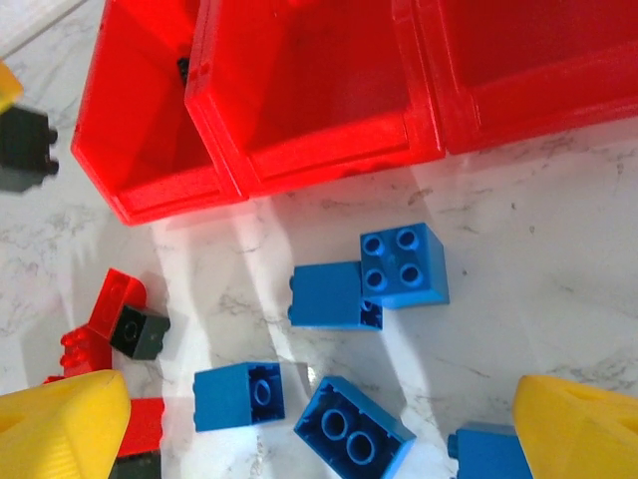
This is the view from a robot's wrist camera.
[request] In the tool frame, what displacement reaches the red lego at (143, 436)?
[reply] Left by 4.4 inches, down by 5.6 inches, forward by 4.0 inches
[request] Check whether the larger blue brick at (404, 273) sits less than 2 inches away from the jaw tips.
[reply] No
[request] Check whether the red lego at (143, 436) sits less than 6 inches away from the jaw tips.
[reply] No
